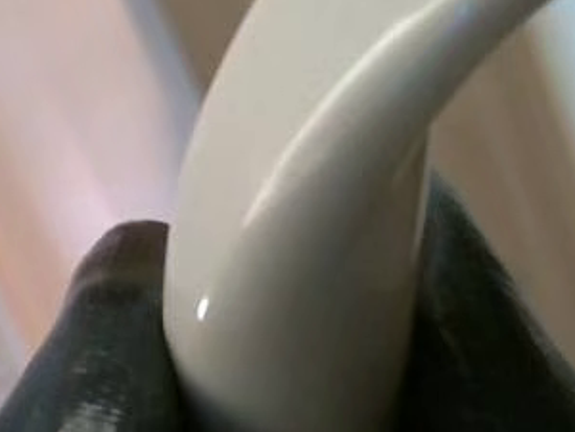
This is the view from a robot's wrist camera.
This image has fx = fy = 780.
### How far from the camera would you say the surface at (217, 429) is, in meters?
0.063 m

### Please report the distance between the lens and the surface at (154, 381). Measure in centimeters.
6.0 cm

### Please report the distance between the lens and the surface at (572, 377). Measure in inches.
2.5 in

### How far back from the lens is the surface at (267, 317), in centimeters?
5.8 cm

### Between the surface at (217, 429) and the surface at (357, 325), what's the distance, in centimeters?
1.5 cm

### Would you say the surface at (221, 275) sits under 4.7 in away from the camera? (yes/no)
Yes

